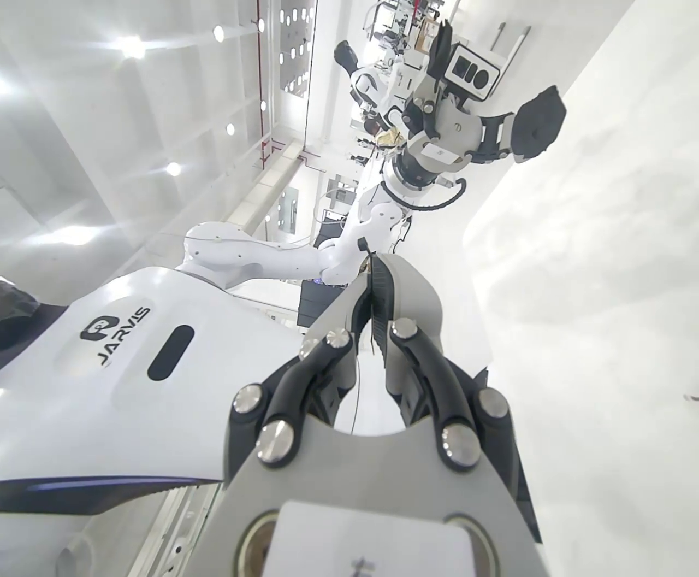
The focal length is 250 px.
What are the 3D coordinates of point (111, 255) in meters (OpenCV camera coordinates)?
(-4.287, -0.232, 4.032)

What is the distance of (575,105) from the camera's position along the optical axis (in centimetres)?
40.7

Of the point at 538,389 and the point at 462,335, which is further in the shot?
the point at 462,335

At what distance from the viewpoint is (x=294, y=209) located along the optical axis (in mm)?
6937

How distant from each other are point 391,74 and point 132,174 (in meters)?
4.36

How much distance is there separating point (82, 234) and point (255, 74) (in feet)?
15.47

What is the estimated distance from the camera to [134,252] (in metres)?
4.32

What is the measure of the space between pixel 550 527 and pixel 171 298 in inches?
21.78

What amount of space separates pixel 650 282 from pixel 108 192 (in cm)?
565.2

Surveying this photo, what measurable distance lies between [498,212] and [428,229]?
2542mm

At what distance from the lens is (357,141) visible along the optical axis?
6.46 m

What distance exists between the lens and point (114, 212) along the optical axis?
3.88 m

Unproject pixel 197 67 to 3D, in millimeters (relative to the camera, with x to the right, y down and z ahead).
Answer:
(-3079, -3610, 4343)

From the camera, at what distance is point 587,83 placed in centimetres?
39.6

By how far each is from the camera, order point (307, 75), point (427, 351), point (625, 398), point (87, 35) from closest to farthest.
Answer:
point (427, 351) → point (625, 398) → point (87, 35) → point (307, 75)

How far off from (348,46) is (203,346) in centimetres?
308.1

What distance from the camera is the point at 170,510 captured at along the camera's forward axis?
3910 mm

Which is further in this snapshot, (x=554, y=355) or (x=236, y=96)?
(x=236, y=96)

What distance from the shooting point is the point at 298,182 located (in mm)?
6746

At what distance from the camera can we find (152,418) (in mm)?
281

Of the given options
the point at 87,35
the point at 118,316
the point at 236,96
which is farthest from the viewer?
the point at 236,96

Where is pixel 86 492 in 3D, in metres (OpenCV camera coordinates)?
(-0.306, 0.239, 0.257)

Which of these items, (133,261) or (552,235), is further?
(133,261)
